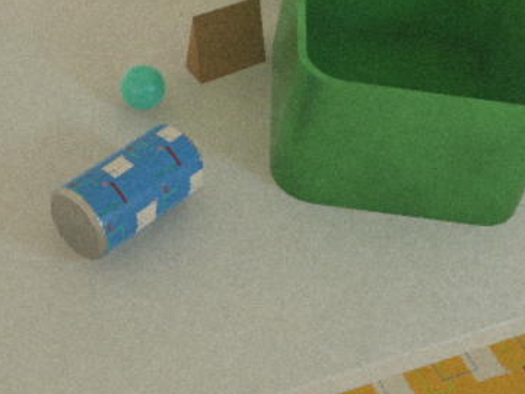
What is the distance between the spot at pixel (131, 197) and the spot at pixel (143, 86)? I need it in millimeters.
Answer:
159
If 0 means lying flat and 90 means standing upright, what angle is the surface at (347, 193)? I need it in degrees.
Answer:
90
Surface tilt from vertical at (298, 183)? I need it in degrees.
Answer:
0
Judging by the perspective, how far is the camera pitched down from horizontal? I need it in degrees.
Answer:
47
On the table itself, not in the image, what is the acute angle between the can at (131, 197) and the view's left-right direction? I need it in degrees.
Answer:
49
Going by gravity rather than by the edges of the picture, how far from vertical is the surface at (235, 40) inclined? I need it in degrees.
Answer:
24
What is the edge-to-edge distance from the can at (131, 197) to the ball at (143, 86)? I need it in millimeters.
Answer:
58
